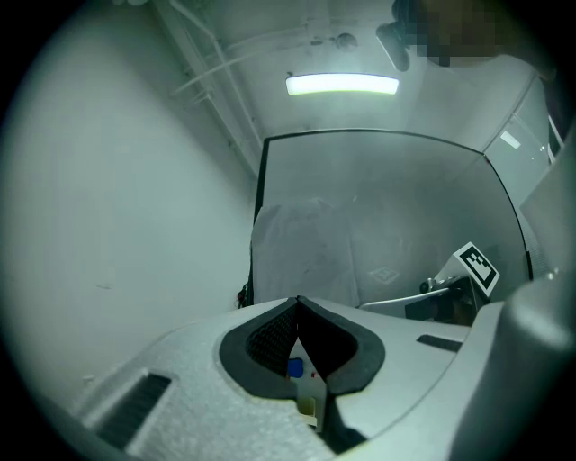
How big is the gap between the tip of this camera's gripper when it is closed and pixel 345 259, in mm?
179

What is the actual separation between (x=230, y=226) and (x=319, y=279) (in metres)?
2.153

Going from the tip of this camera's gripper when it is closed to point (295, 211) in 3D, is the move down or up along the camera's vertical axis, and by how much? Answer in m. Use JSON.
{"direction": "up", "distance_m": 0.097}

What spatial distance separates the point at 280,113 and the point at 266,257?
251.7cm

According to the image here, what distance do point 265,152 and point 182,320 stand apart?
1606 millimetres

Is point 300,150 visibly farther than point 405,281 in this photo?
Yes

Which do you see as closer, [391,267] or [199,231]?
[391,267]

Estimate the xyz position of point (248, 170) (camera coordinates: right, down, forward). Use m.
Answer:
(-0.942, -1.358, 2.862)

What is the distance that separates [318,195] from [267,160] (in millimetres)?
214

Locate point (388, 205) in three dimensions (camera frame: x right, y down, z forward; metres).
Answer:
(0.236, -0.060, 0.285)

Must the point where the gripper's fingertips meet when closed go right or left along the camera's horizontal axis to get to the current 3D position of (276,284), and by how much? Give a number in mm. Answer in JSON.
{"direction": "left", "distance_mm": 36}

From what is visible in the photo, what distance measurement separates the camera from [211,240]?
1.669 metres

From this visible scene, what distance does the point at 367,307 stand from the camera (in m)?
0.119

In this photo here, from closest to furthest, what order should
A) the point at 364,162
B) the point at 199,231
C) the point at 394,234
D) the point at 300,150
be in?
the point at 394,234 < the point at 364,162 < the point at 300,150 < the point at 199,231

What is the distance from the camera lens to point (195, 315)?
114.5 centimetres

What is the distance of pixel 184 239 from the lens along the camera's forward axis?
124.5 cm

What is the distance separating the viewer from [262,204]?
34.4 centimetres

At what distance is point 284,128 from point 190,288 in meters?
2.760

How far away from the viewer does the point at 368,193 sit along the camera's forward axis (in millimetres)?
305

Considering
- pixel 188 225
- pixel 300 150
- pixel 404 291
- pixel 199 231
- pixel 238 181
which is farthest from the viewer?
pixel 238 181

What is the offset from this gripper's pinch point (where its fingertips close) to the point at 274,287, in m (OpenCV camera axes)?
(-0.040, 0.064, 0.156)

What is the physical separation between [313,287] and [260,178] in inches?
12.73

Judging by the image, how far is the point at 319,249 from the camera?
0.273 meters

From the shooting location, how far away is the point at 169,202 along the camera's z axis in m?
1.089

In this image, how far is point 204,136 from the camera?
5.119 feet

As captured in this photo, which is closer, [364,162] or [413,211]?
[413,211]

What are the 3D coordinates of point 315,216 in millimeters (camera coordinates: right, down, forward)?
(54, -30, 289)
